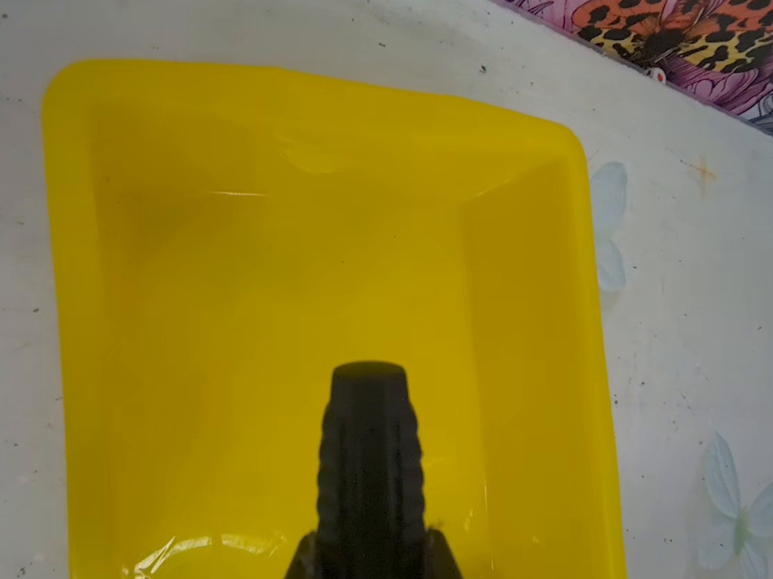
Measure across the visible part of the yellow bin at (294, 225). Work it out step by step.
Actual size: about 17.4 cm
Edge pixels: (65, 411), (606, 381)
Size in pixels = sqrt((606 - 65)^2 + (411 - 381)^2) = 542 px
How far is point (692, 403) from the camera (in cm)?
32.1
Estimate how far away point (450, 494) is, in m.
0.227
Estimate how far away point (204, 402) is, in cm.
18.8
